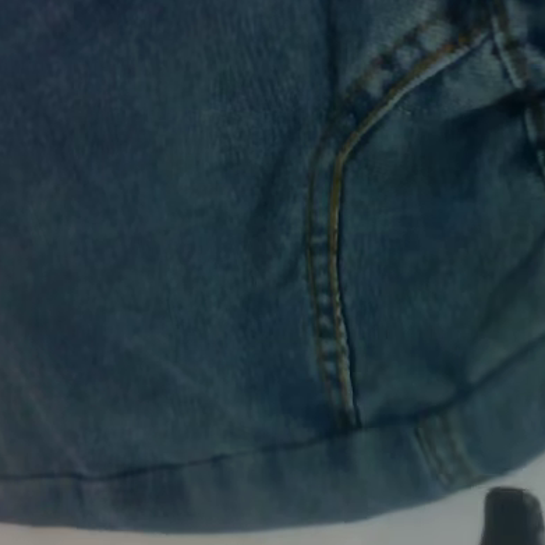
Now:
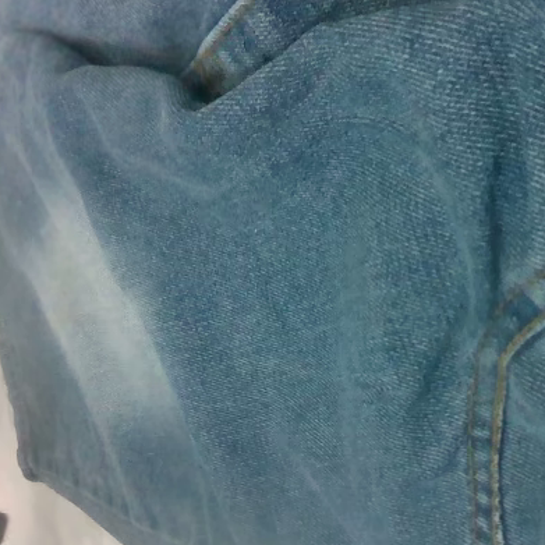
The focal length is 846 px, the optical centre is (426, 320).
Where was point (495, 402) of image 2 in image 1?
[331, 206]
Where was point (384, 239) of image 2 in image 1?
[213, 62]
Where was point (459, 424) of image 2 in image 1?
[297, 234]
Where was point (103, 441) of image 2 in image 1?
out of view
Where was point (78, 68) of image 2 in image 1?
out of view
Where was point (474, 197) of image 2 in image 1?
out of view
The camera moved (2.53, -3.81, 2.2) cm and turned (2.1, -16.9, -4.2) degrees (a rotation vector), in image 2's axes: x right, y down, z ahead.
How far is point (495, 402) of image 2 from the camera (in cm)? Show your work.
Same point in image 1: (331, 206)
Lens distortion: small
Corrected for the turn = (331, 206) rotated by (-2.1, 16.9, 4.2) degrees = (590, 239)
Parallax in y = 239 − 402 = -163 px
Pixels from centre = 239 − 320 = -81 px
Depth = (focal length × move down − pixels from centre × move ahead) ÷ parallax = (846 × (-3.81) − (-81) × 2.2) ÷ (-163) = (-3223.26 − (-178.2)) ÷ (-163) = -3045.06 ÷ (-163) = 18.7 cm
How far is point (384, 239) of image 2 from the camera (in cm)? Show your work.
Same point in image 1: (213, 62)
Lens distortion: small
Corrected for the turn = (213, 62) rotated by (-2.1, 16.9, 4.2) degrees = (485, 97)
Parallax in y = 97 − 239 = -142 px
Pixels from centre = 97 − 320 = -223 px
Depth = (focal length × move down − pixels from centre × move ahead) ÷ parallax = (846 × (-3.81) − (-223) × 2.2) ÷ (-142) = (-3223.26 − (-490.6)) ÷ (-142) = -2732.66 ÷ (-142) = 19.2 cm
